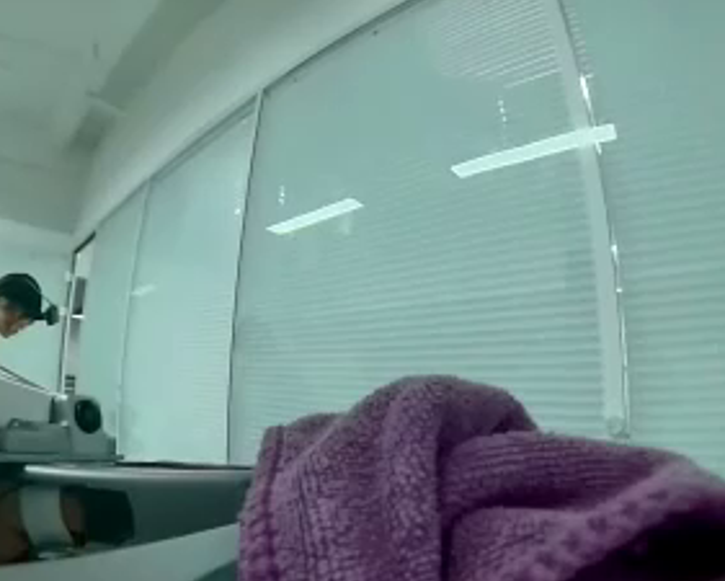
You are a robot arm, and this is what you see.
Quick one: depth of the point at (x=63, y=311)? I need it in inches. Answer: About 125.3 inches
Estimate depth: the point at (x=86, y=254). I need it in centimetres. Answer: About 316.8 centimetres
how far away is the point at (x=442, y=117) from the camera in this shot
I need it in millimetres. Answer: About 926 millimetres
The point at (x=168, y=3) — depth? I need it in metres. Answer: About 2.078 metres
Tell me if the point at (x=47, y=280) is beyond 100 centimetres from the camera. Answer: Yes
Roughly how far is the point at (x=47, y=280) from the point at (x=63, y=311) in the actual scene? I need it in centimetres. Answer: About 32.5 centimetres
